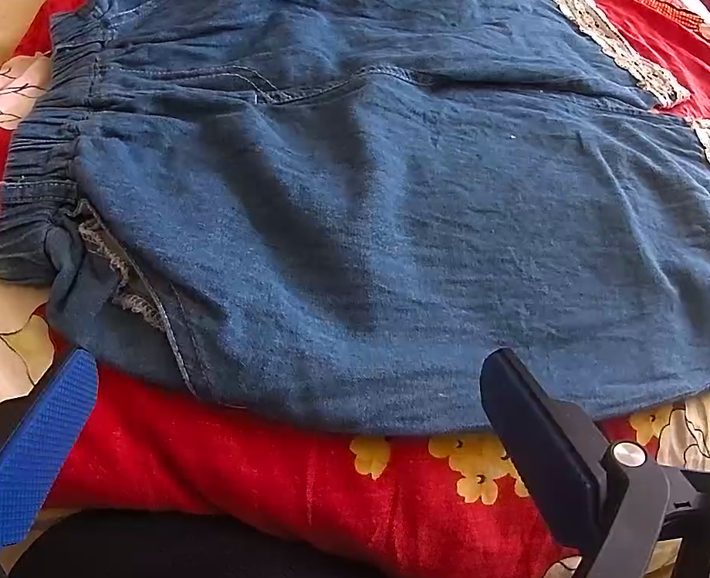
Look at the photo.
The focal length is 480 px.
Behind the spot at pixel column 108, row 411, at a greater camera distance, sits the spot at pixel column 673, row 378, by 4.4 centimetres.
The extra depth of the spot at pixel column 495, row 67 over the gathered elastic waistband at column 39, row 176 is 10.6 centimetres.
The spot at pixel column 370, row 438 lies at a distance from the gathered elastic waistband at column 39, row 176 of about 16.7 centimetres.
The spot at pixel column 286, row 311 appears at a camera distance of 16.4 centimetres.
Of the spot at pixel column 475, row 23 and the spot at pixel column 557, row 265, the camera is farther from the spot at pixel column 475, row 23.
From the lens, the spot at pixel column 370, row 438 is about 16.6 centimetres away.
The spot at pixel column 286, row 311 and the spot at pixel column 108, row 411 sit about 7.4 centimetres from each other.
